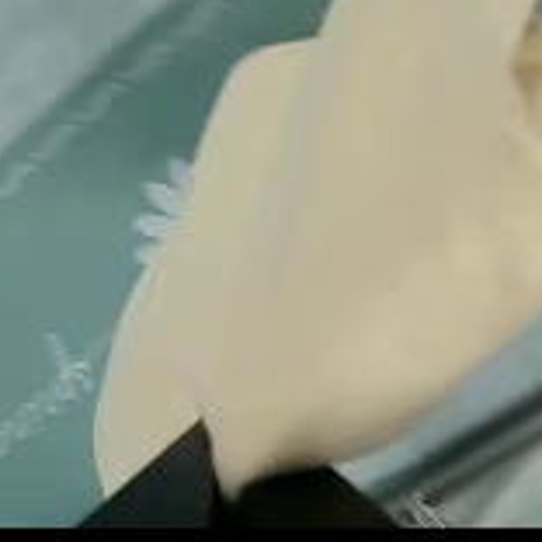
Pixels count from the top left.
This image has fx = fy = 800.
- What depth does the camera see the point at (502, 488) at? A rough figure will do.
- 49 centimetres
- Is distance camera to the point at (1, 161) smaller than 40 centimetres? Return a boolean.
- false
- Depth estimate for the point at (116, 5), please. A rough figure will do.
- 47 centimetres
- what depth is the point at (22, 425) at
A rough figure will do.
- 54 centimetres
